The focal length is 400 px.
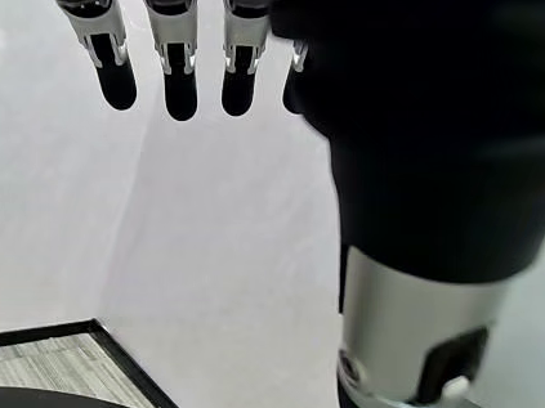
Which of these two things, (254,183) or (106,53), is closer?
(106,53)

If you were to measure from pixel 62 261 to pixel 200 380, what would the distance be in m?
0.523

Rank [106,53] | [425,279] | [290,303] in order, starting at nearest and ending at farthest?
[425,279], [106,53], [290,303]

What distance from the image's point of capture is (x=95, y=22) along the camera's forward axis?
0.426 ft

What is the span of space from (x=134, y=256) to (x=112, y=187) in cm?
23.7

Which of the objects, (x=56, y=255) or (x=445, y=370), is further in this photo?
(x=56, y=255)

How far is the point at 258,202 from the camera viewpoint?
3.348 feet

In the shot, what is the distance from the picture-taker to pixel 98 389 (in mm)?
1147

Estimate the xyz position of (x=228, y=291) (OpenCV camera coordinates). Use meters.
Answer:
(-0.115, 0.222, 1.021)

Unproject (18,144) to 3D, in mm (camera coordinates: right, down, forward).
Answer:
(-635, -149, 949)

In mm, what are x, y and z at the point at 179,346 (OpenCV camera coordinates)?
(-255, 387, 1084)

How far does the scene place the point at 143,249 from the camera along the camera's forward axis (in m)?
1.239

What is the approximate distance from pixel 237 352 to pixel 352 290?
3.131 ft

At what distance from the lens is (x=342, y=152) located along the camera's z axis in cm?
7.1

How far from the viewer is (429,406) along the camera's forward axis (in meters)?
0.088

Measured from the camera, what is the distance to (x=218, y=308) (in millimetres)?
1031

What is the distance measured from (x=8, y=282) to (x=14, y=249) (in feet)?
0.317

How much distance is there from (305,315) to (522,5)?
88.0cm

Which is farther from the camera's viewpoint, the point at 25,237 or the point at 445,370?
the point at 25,237

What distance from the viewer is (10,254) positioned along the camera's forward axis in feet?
3.325

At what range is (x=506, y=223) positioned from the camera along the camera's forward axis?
65 mm

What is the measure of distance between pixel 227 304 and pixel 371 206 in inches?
38.90

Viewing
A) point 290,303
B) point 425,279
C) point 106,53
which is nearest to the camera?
point 425,279
